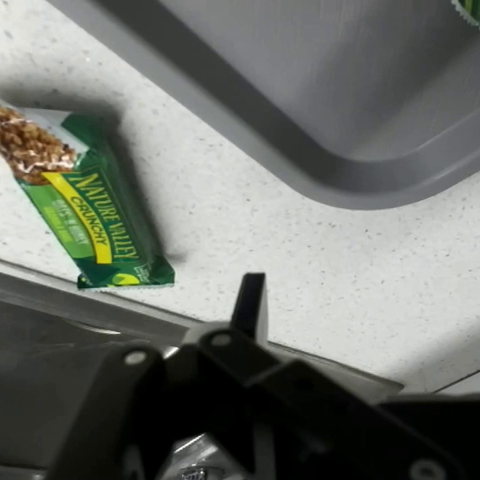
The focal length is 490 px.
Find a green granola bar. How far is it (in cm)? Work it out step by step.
Pixel: (98, 211)
Opposite edges: (35, 207), (115, 151)
Span in the image = sqrt((115 - 35)^2 + (207 - 151)^2) = 98 px
Actual span ≈ 4.6 cm
Depth = focal length * actual span / span in the image = 490 * 4.6 / 98 = 23.0 cm
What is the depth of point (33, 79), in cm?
20.1
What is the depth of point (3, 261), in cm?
28.6
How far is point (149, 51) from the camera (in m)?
0.18
